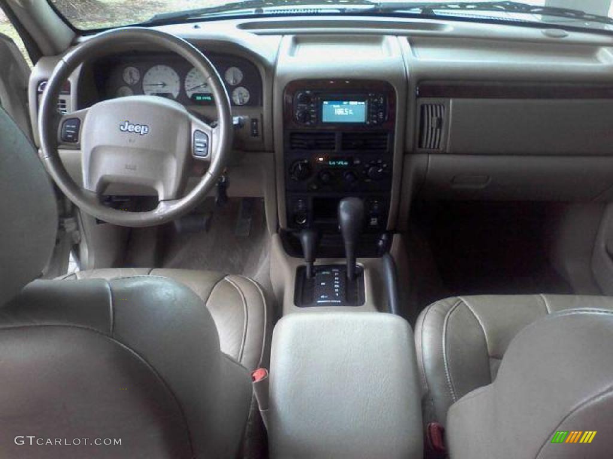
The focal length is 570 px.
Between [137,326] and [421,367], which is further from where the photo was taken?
[421,367]

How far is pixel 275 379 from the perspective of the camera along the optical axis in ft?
3.40

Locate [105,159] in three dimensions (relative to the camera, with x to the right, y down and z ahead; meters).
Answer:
(-0.54, -0.19, 1.52)

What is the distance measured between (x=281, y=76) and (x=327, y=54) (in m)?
0.17

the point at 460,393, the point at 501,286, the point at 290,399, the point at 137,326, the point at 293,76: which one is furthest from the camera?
the point at 501,286

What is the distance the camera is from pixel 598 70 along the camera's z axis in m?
1.68

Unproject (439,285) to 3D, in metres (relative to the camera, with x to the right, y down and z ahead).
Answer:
(0.55, 0.23, 2.34)

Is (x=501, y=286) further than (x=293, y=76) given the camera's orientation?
Yes

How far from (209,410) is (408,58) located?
4.23 feet

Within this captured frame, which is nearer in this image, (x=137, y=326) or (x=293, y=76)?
(x=137, y=326)

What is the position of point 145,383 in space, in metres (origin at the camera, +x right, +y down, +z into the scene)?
(-0.17, 0.17, 0.62)

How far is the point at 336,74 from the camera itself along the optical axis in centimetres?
165

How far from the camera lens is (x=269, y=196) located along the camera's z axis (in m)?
1.95

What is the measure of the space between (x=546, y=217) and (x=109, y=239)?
5.82ft

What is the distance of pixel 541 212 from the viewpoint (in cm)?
238

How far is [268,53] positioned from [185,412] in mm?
1284

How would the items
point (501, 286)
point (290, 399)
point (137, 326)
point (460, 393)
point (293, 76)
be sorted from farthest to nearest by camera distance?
point (501, 286) > point (293, 76) > point (460, 393) > point (290, 399) > point (137, 326)

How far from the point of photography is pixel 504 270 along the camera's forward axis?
2387 mm

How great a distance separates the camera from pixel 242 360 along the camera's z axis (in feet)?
4.64

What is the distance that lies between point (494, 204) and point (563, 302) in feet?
3.04

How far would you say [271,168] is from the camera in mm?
1865

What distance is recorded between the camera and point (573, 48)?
181cm

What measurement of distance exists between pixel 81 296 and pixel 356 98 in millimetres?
1223
